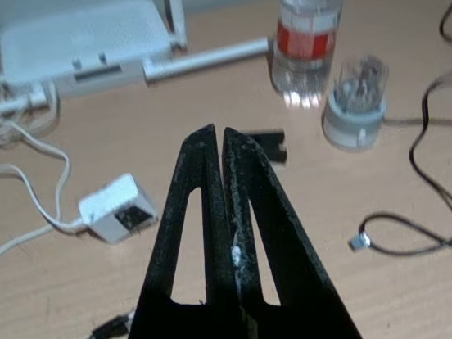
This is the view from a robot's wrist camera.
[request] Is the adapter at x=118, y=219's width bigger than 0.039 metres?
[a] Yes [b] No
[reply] [a] Yes
